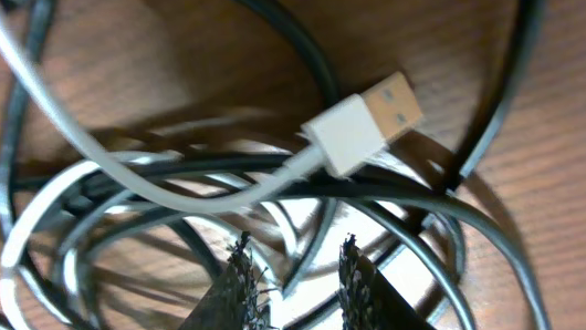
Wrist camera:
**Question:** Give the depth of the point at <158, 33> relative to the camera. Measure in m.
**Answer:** around 0.082m

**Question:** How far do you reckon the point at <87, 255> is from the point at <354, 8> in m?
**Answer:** around 0.110m

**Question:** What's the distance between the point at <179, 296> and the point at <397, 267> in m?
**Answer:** around 0.077m

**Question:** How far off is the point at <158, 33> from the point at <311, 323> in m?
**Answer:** around 0.106m

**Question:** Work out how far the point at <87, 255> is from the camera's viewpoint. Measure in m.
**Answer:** around 0.117m

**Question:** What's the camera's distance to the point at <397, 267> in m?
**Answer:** around 0.118m

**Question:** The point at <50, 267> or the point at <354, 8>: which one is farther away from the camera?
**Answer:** the point at <50, 267>

